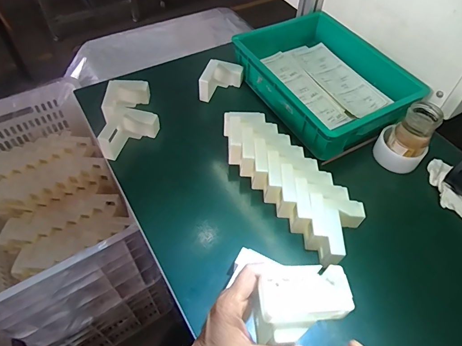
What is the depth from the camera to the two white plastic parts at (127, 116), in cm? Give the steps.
Edge pixels: (114, 79), (114, 160)
True size across the line of sight ≈ 15.6 cm
Size in pixels = 160 - 79 = 81 px
Focal length ≈ 340 px
Distance from the camera = focal length * true size / size in pixels = 340 * 15.6 / 81 = 65.5 cm
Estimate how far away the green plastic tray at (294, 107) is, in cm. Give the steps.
Edge pixels: (271, 24), (375, 135)
True size across the line of sight ≈ 32.9 cm
Size in pixels = sqrt((375 - 271)^2 + (135 - 24)^2) = 152 px
Distance from the camera = focal length * true size / size in pixels = 340 * 32.9 / 152 = 73.6 cm
